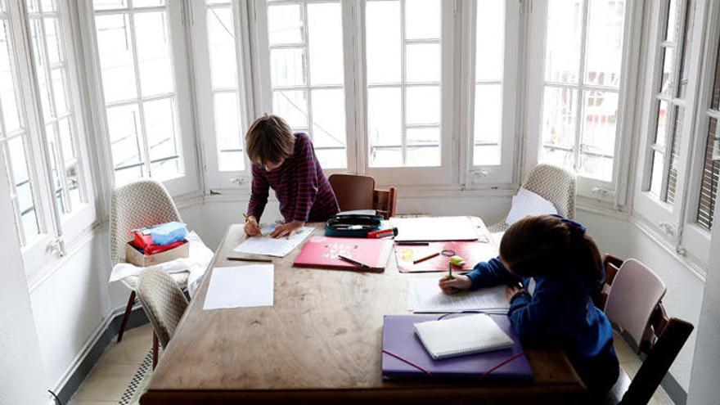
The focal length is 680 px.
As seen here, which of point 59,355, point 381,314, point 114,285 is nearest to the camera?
point 381,314

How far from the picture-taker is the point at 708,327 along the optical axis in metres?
2.45

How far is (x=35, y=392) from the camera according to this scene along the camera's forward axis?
2.77m

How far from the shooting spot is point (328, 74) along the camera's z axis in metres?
4.37

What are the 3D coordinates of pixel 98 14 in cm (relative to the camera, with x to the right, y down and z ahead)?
(-149, -108, 386)

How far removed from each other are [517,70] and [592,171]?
0.79 m

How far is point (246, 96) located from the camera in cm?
434

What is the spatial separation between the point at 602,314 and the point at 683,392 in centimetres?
131

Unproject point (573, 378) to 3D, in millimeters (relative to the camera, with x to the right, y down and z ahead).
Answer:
(607, 501, 1922)

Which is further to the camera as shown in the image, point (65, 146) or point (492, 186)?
point (492, 186)

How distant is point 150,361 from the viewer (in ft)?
12.6

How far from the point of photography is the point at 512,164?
14.6ft

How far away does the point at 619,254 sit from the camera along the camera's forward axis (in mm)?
4051

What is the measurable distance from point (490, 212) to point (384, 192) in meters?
1.09

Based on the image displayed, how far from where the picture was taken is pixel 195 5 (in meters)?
4.18

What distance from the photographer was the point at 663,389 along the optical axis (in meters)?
3.40

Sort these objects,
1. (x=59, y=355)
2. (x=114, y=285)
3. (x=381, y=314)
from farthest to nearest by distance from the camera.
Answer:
(x=114, y=285) → (x=59, y=355) → (x=381, y=314)

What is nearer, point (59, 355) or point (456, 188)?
point (59, 355)

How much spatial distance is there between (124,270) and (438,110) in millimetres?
2172

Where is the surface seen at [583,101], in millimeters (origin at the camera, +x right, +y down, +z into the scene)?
(1363, -618, 4113)

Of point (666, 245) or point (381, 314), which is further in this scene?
point (666, 245)

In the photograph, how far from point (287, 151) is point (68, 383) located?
1.69 metres

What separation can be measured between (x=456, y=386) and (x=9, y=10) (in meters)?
2.65
